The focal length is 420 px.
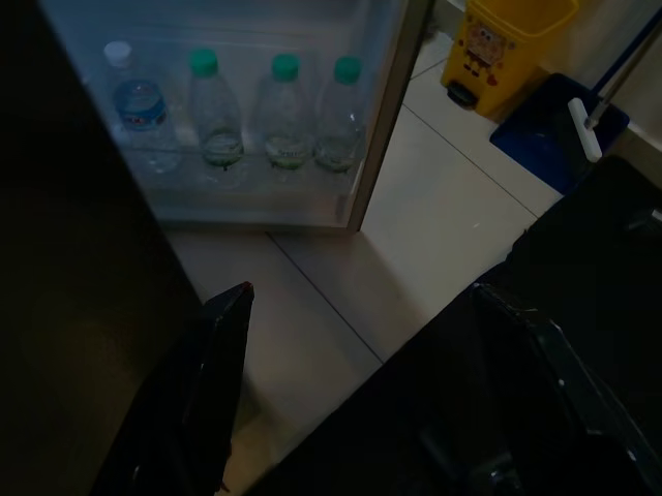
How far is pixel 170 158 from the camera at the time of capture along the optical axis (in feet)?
1.68

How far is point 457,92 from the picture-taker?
3.155 ft

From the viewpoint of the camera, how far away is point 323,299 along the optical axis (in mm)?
725

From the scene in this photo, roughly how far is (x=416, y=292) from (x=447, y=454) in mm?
263

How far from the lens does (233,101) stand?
0.45 m

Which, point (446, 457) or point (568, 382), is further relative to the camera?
point (446, 457)

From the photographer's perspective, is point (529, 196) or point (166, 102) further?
point (529, 196)

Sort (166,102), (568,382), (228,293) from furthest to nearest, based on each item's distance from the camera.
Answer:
(166,102), (228,293), (568,382)

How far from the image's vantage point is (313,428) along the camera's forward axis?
0.63 metres

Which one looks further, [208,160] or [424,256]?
[424,256]

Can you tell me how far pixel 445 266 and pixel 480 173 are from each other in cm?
25.5

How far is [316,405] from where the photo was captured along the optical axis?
64.7 cm

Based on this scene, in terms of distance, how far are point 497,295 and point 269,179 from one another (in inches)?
18.60

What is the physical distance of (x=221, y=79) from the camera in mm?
433

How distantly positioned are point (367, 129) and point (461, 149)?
0.49 m

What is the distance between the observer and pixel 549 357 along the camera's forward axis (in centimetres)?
7.4

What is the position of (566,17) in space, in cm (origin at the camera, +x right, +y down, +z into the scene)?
(47.1, -45.9, 81.1)

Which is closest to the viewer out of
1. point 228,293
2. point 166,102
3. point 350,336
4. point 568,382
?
point 568,382

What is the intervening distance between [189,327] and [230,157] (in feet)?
1.45

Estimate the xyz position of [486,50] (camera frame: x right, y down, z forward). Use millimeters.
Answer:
(330, -415, 858)

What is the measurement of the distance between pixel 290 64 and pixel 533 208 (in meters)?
0.66

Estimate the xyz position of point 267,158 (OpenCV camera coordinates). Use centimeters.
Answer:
(-7.5, -11.1, 51.1)

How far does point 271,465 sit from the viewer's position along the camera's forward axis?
0.60 m
